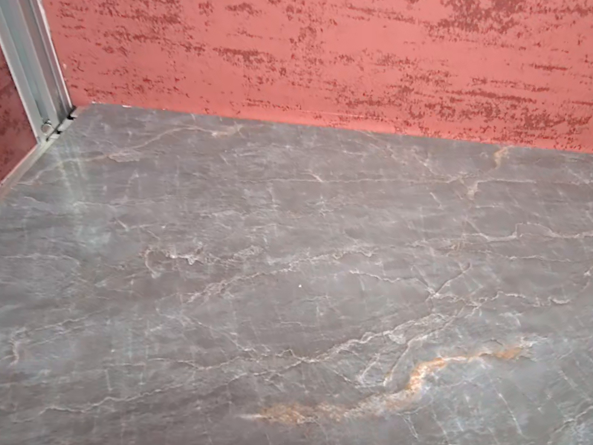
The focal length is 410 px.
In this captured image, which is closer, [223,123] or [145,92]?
[223,123]

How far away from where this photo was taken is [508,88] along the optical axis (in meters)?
0.430

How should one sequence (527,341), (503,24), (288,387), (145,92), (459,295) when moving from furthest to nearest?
(145,92), (503,24), (459,295), (527,341), (288,387)

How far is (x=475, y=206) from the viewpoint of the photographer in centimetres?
35.0

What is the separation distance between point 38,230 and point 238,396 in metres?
0.192

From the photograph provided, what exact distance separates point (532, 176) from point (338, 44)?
22.0cm

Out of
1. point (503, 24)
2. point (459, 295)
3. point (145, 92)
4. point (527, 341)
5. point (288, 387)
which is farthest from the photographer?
point (145, 92)

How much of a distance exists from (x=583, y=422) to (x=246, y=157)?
12.03 inches

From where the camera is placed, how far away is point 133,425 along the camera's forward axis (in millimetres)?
193

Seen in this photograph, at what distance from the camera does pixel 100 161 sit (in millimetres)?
360

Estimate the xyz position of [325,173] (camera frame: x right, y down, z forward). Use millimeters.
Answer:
(26, -39, 372)

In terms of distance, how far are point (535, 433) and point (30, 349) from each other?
27.5 cm

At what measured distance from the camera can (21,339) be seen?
22.5 centimetres

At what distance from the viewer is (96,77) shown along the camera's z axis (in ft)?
1.484

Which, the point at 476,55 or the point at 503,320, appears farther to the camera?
the point at 476,55

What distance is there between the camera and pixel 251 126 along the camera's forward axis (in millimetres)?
425

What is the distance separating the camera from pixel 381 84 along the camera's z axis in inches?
17.22

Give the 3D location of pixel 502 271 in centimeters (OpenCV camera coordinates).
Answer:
(14.8, 3.4, 29.3)

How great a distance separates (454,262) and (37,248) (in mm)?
293

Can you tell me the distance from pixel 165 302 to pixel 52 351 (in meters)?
0.065

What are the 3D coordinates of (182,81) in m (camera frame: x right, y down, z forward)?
(-0.121, -0.138, 0.451)

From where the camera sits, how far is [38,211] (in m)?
0.306

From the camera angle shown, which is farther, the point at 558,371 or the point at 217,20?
the point at 217,20
